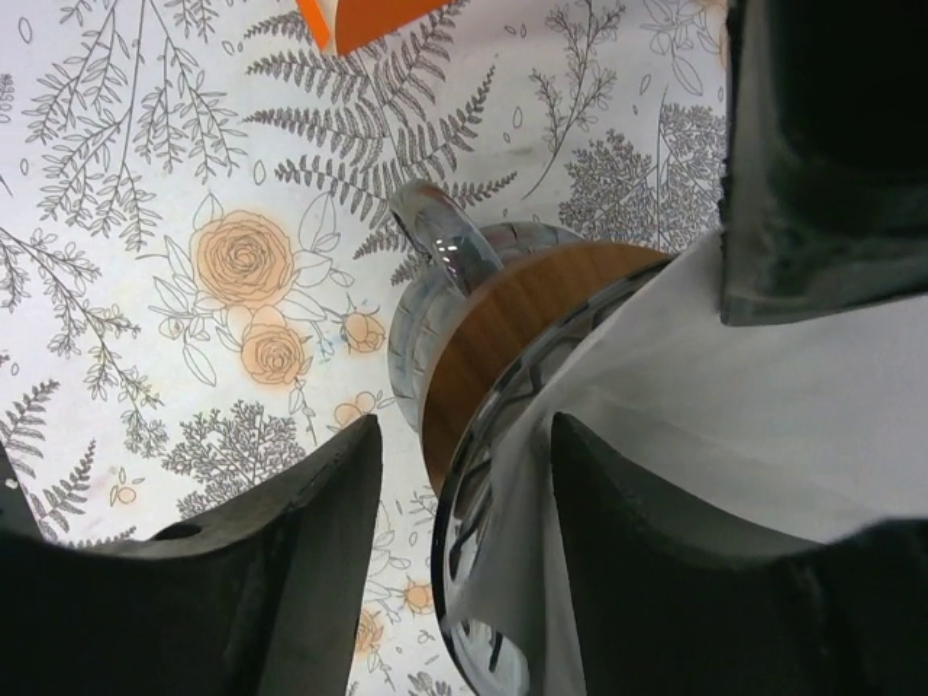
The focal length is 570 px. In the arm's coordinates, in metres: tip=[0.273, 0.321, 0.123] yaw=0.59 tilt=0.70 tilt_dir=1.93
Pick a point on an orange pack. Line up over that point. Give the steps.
Orange pack: pixel (342, 25)
Going straight down, the gripper lands at: (462, 428)
Offset right in the picture ~ -0.027 m
Offset up in the picture ~ 0.125 m
Picture right, in the arm's axes = (cos(yaw), sin(yaw)) = (cos(0.59), sin(0.59)) = (0.831, 0.556)
Picture up, in the arm's axes = (-sin(yaw), cos(yaw)) = (-0.556, 0.831)
Move = offset right * picture right + offset up * picture up = -0.027 * (0.831, 0.556) + 0.125 * (-0.556, 0.831) = (-0.092, 0.089) m
Goal = tip + move = (0.273, 0.321) + (-0.092, 0.089) = (0.181, 0.410) m
Length of the move = sqrt((-0.092)**2 + 0.089**2) = 0.128 m
Lined up before the move (within 0.02 m)? 0.128 >= 0.02, so no
